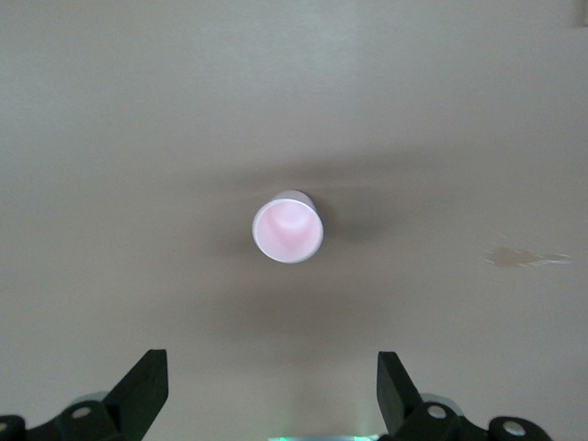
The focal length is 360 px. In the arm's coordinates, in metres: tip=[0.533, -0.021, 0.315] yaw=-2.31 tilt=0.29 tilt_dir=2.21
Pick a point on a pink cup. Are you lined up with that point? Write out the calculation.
Pink cup: at (287, 224)
Going straight down, the gripper lands at: (302, 182)
Gap right in the image: about -0.019 m
Gap up in the image: about -0.051 m
Image right, in the arm's axes = (cos(yaw), sin(yaw)) = (cos(-2.31), sin(-2.31)) = (-0.674, -0.739)
Image up, in the arm's axes = (-sin(yaw), cos(yaw)) = (0.739, -0.674)
Move = gap right * image right + gap up * image up = -0.019 * (-0.674, -0.739) + (-0.051) * (0.739, -0.674) = (-0.025, 0.048) m
Goal = tip + move = (0.533, -0.021) + (-0.025, 0.048) = (0.508, 0.027) m
Distance to move = sqrt((-0.025)^2 + 0.048^2) = 0.054 m
Lined up (within 0.02 m)? 0.054 >= 0.02, so no
